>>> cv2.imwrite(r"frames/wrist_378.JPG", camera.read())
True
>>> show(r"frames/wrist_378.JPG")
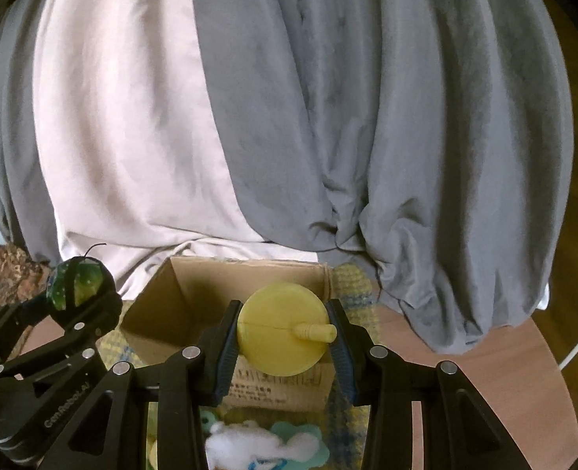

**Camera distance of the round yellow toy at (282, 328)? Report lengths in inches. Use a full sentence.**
Looking through the camera, the round yellow toy at (282, 328) is about 3.5in away.

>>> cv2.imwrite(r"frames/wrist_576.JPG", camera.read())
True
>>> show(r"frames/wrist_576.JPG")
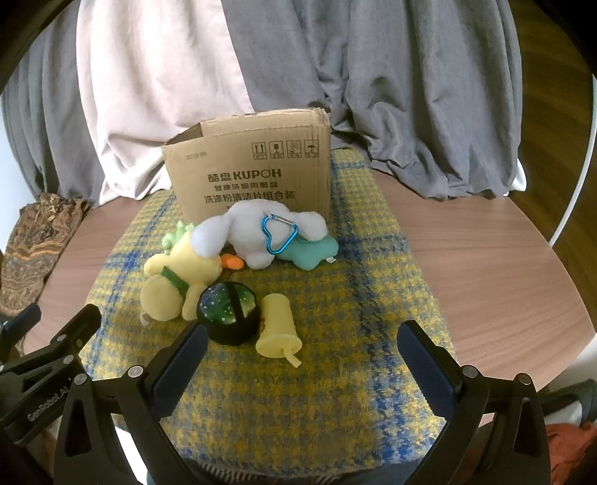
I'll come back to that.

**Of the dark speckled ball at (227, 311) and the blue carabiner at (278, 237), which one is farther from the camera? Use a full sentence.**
Of the blue carabiner at (278, 237) and the dark speckled ball at (227, 311), the one sitting further away is the blue carabiner.

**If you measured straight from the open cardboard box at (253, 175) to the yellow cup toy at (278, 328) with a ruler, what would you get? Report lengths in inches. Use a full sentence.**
The Euclidean distance from the open cardboard box at (253, 175) to the yellow cup toy at (278, 328) measures 7.9in.

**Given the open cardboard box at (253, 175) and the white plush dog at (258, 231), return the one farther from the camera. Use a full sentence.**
Checking the open cardboard box at (253, 175) against the white plush dog at (258, 231), the farther from the camera turns out to be the open cardboard box.

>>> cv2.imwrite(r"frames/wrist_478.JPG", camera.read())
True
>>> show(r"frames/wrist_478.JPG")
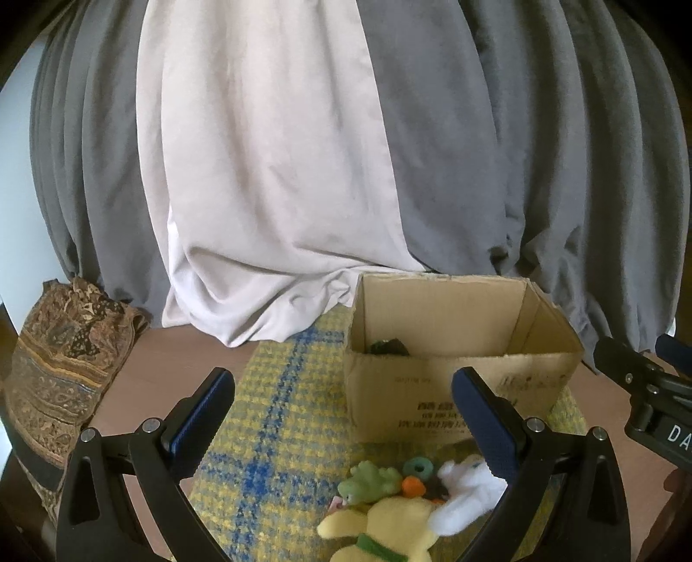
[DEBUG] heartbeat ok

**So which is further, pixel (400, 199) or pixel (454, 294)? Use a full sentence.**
Ranking pixel (400, 199) and pixel (454, 294) by depth, the farther comes out as pixel (400, 199).

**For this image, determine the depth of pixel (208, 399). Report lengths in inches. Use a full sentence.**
Looking through the camera, pixel (208, 399) is about 3.2in away.

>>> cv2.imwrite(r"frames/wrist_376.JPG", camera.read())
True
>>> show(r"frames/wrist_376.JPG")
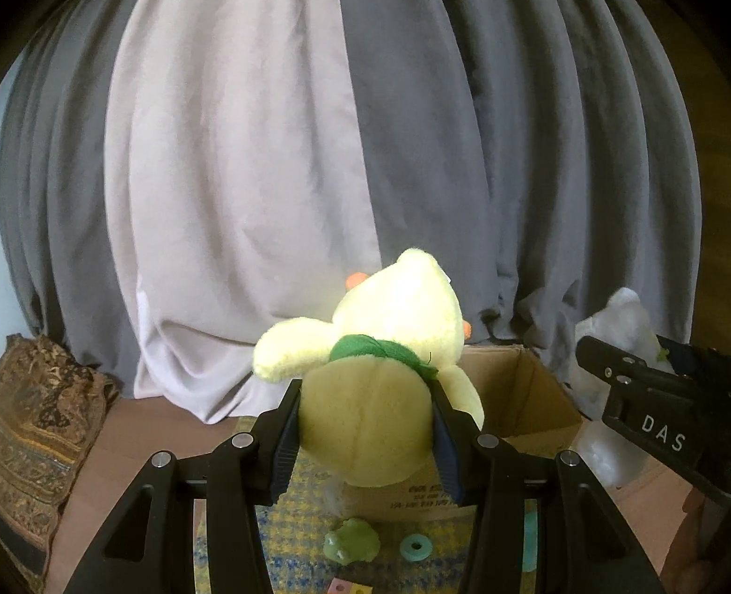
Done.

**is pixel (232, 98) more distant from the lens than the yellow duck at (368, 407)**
yes

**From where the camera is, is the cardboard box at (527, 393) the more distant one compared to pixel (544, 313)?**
no

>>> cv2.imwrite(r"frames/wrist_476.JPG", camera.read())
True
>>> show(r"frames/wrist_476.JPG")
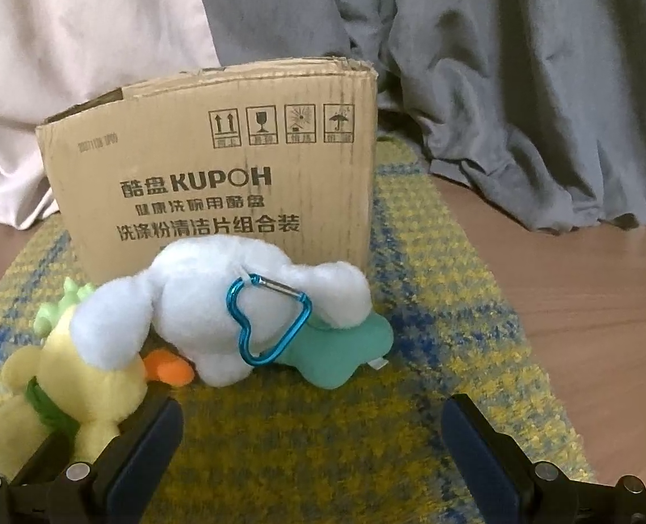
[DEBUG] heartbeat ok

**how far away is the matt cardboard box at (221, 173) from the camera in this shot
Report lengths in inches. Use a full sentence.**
The matt cardboard box at (221, 173) is at a depth of 8.0in.

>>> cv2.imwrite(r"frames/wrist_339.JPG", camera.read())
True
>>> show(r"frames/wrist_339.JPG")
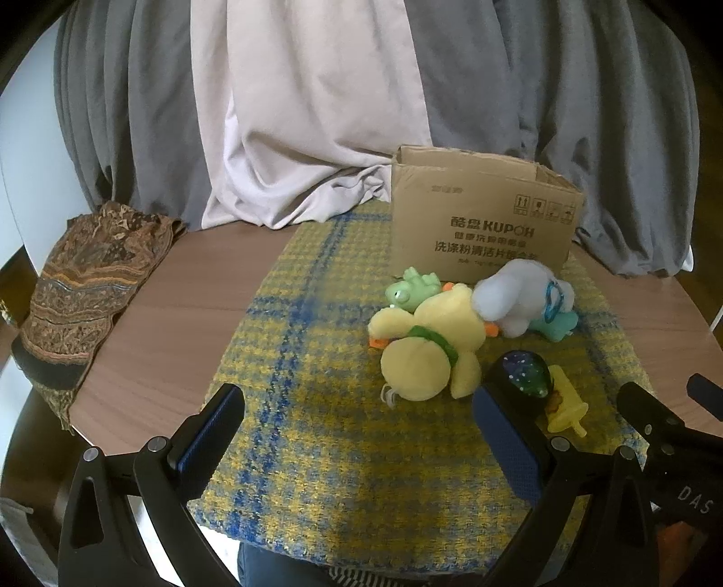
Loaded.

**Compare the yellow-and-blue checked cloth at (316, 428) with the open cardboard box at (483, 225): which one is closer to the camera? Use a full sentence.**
Between the yellow-and-blue checked cloth at (316, 428) and the open cardboard box at (483, 225), the one closer to the camera is the yellow-and-blue checked cloth.

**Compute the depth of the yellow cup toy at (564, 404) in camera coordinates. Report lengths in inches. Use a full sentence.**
From the viewpoint of this photo, the yellow cup toy at (564, 404) is 6.9in away.

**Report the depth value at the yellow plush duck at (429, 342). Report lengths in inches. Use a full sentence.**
The yellow plush duck at (429, 342) appears at a camera distance of 8.7in.

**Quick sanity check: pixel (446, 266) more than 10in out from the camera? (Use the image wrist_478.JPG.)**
yes

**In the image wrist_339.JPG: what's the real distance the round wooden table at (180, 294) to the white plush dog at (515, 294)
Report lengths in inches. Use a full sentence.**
The Euclidean distance from the round wooden table at (180, 294) to the white plush dog at (515, 294) measures 18.4in.

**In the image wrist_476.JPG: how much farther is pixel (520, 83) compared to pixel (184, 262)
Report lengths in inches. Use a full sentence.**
How much farther pixel (520, 83) is than pixel (184, 262) from the camera: 9.0in.

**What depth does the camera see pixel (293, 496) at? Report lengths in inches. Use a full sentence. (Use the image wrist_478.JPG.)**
The distance from the camera to pixel (293, 496) is 8.8in.

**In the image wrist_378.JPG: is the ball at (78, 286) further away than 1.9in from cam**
yes

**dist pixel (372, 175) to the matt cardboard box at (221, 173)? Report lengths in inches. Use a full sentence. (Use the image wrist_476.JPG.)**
A string stretched from pixel (372, 175) to the matt cardboard box at (221, 173) would measure 3.6in.

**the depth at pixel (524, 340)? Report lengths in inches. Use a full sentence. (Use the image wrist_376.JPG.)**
In camera coordinates, pixel (524, 340) has a depth of 19.1in.

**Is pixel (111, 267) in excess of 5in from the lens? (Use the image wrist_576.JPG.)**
yes

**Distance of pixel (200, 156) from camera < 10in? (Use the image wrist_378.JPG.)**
no

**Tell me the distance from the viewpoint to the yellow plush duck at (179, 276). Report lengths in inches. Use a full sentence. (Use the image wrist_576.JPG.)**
The yellow plush duck at (179, 276) is at a depth of 9.2in.

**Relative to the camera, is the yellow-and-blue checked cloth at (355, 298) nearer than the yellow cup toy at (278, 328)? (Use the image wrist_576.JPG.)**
no

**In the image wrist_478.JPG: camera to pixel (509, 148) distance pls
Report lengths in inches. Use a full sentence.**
Pixel (509, 148) is at a depth of 12.7in.

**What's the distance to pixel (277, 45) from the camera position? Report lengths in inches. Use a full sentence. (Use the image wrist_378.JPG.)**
Seen from the camera, pixel (277, 45) lies at a depth of 10.0in.

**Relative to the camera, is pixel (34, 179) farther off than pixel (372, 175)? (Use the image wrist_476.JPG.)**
yes

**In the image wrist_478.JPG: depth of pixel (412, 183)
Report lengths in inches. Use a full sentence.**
From where the picture was taken, pixel (412, 183) is about 16.3in away.

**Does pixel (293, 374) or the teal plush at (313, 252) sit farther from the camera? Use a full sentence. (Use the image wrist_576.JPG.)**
Out of pixel (293, 374) and the teal plush at (313, 252), the one further from the camera is the teal plush at (313, 252).

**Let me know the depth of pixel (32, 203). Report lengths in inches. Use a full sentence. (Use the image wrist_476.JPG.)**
In camera coordinates, pixel (32, 203) has a depth of 14.7in.

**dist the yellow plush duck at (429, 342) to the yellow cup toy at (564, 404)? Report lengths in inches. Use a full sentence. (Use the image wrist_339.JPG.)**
A string stretched from the yellow plush duck at (429, 342) to the yellow cup toy at (564, 404) would measure 5.3in.

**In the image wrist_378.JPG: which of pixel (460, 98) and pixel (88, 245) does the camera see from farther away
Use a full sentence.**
Of pixel (460, 98) and pixel (88, 245), the one farther from the camera is pixel (88, 245).

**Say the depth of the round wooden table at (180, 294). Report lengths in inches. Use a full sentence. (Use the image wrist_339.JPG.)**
In camera coordinates, the round wooden table at (180, 294) has a depth of 15.5in.

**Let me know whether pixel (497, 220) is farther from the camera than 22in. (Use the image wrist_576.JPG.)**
no

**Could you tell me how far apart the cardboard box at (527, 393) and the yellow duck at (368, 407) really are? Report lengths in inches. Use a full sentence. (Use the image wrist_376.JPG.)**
Measured in 3D, the distance from the cardboard box at (527, 393) to the yellow duck at (368, 407) is 12.0in.

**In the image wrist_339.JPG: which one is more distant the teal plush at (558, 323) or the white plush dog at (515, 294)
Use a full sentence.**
In terms of distance to the camera, between the teal plush at (558, 323) and the white plush dog at (515, 294) the larger belongs to the teal plush.

